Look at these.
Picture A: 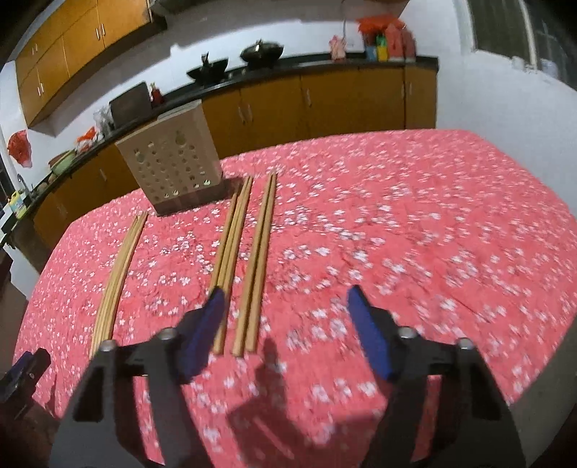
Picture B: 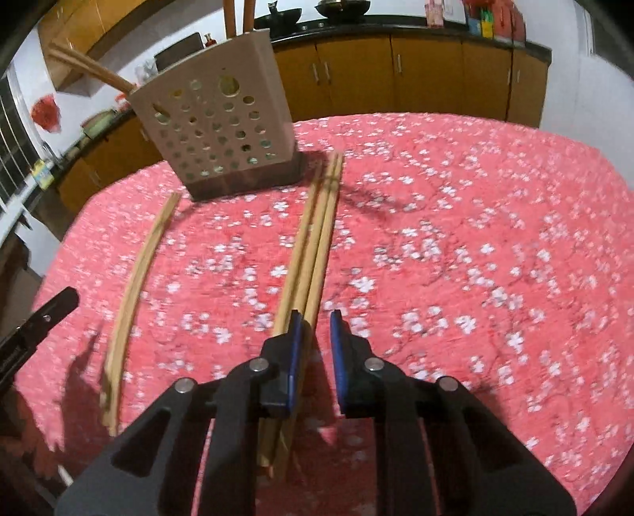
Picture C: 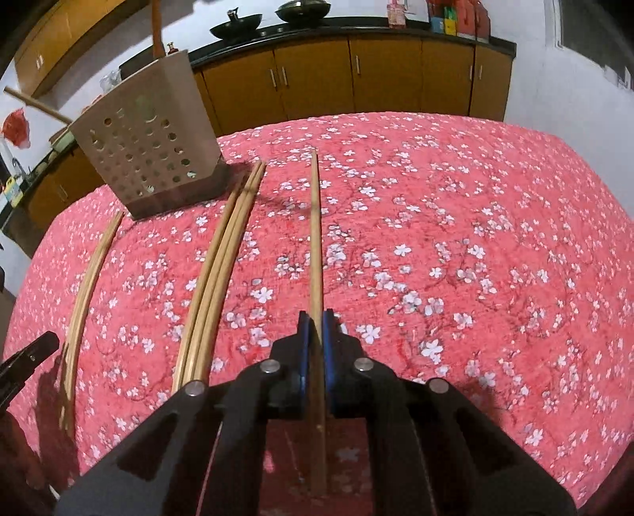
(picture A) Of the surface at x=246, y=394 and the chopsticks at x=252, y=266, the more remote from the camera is the chopsticks at x=252, y=266.
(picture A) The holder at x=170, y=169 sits 0.272 m from the camera.
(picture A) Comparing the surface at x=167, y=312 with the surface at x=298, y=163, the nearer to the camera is the surface at x=167, y=312.
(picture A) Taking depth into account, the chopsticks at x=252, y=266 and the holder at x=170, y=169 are 0.192 m apart.
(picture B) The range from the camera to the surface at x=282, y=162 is 0.205 m.
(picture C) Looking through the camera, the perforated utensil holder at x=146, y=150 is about 0.162 m away.
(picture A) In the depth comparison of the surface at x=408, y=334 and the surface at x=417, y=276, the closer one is the surface at x=408, y=334.
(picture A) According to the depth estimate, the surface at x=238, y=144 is 1.343 m from the camera.
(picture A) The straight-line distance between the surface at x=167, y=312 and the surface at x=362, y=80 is 1.603 m.
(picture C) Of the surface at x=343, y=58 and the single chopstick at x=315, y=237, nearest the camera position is the single chopstick at x=315, y=237.
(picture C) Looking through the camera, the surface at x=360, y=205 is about 0.182 m away.
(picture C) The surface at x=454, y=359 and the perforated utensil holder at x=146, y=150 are 0.275 m apart.
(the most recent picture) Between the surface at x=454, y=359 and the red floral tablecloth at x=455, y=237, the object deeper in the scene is the red floral tablecloth at x=455, y=237.
